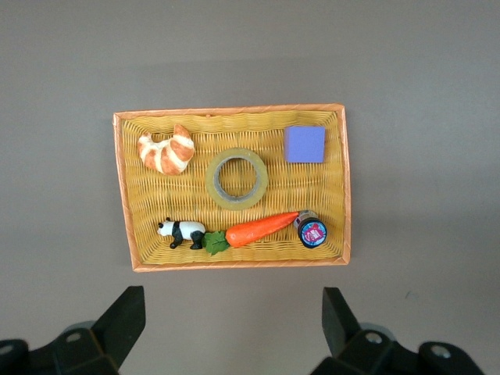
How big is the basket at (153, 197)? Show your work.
True size ≈ 39.7 cm
Opposite edges: (121, 192), (349, 183)
Size in the image = √((349 − 121)² + (192 − 183)²) = 228 px
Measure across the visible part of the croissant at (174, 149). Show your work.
True size ≈ 9.6 cm
Opposite edges: (141, 159), (193, 144)
Size in the image = √((193 − 141)² + (159 − 144)²) = 54 px
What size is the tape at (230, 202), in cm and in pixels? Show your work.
True size ≈ 11.0 cm
Opposite edges: (205, 178), (268, 178)
Size in the image = 268 − 205 = 63 px
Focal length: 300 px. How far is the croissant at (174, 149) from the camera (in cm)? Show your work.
Depth = focal length × true size ÷ size in the image = 300 × 9.6 ÷ 54 = 53.3 cm
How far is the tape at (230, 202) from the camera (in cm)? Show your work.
Depth = focal length × true size ÷ size in the image = 300 × 11.0 ÷ 63 = 52.4 cm
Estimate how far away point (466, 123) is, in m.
0.575
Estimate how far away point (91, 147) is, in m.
0.578
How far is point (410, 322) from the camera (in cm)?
62.8
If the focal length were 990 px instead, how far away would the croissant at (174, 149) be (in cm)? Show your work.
Depth = focal length × true size ÷ size in the image = 990 × 9.6 ÷ 54 = 176.0 cm
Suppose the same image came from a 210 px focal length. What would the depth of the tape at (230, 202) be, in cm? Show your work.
Depth = focal length × true size ÷ size in the image = 210 × 11.0 ÷ 63 = 36.7 cm
